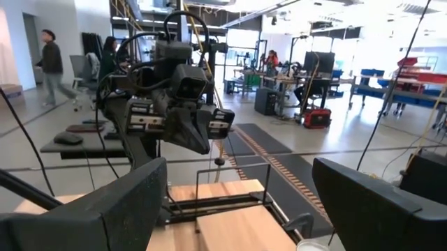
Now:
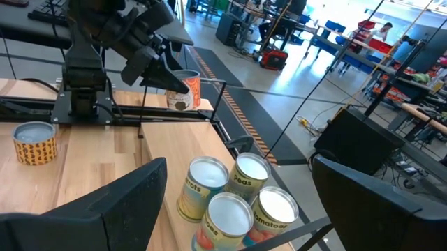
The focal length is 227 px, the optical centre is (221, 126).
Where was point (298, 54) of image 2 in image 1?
[342, 107]
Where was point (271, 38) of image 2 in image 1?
[308, 99]
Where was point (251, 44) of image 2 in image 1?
[290, 109]
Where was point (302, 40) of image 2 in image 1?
[341, 93]
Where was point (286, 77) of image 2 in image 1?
[336, 132]
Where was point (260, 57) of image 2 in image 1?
[302, 119]
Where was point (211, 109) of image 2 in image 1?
[262, 189]
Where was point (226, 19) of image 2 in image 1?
[261, 93]
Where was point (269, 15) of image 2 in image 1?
[301, 80]
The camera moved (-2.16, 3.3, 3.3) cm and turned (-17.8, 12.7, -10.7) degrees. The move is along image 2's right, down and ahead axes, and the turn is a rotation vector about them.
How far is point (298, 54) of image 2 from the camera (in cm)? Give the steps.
Match in image 1: (342, 107)
Lens distortion: small
Without the rotation = (342, 107) rotated by (17.8, -12.7, 10.7) degrees = (296, 55)
Disparity in x = 296 − 298 = -2 px, too small to triangulate
Depth ≈ 528.3 cm
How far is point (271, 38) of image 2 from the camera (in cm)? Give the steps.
Match in image 1: (308, 99)
Lens distortion: small
Without the rotation = (308, 99) rotated by (17.8, -12.7, 10.7) degrees = (268, 39)
Disparity in x = 268 − 271 = -3 px, too small to triangulate
Depth ≈ 474.6 cm
